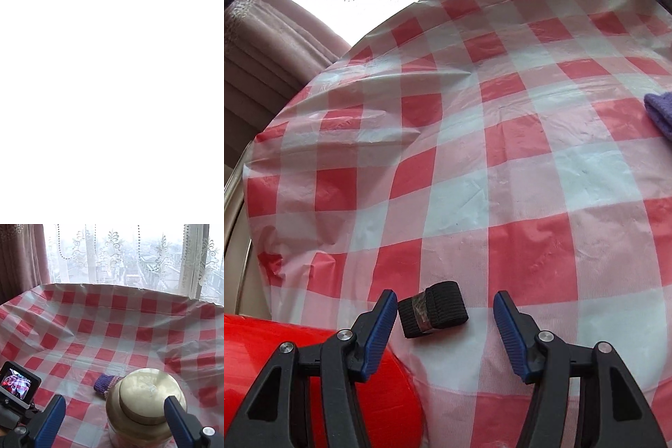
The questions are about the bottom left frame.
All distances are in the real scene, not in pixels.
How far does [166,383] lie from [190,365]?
9.63 inches

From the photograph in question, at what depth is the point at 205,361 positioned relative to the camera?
0.408 metres

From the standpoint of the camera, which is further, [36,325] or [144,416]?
[36,325]

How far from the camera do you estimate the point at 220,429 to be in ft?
0.952

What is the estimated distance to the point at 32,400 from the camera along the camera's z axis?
28.1 centimetres

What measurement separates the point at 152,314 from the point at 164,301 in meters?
0.070

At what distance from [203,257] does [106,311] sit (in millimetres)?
465

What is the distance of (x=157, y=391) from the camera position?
0.229 meters

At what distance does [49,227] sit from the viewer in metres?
0.618

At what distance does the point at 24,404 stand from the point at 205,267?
762mm

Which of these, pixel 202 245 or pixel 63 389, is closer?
pixel 63 389

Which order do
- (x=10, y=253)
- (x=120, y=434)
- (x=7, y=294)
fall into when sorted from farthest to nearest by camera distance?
(x=7, y=294) → (x=10, y=253) → (x=120, y=434)

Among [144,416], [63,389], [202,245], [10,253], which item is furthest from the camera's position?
[10,253]

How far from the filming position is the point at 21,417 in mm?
248

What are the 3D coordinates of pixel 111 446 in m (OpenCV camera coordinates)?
(-0.002, 0.235, 0.301)

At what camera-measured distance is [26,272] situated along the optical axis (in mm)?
621

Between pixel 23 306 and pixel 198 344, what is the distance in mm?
654

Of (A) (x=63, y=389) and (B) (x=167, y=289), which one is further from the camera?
(B) (x=167, y=289)

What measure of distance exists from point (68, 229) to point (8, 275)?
330 millimetres

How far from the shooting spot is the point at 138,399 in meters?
0.220

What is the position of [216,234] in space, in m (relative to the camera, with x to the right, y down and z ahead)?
(0.398, -0.413, 0.474)

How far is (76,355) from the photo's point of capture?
554mm

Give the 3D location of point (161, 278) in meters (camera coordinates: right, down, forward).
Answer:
(0.189, -0.227, 0.612)
